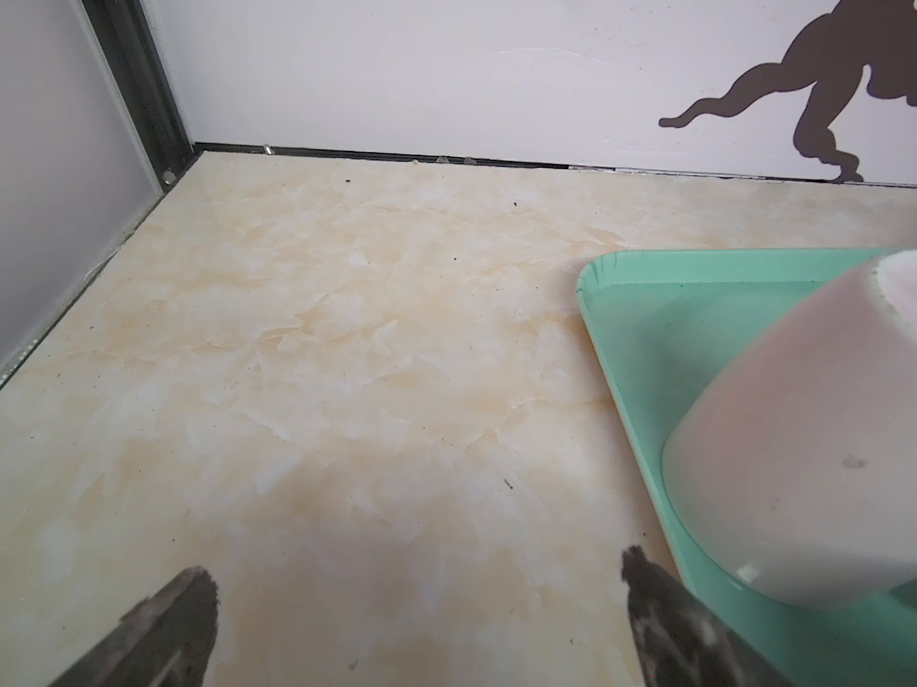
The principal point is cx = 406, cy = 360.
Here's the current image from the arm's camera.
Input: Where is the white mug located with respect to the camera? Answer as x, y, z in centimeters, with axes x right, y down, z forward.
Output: (12.6, 3.1, 12.7)
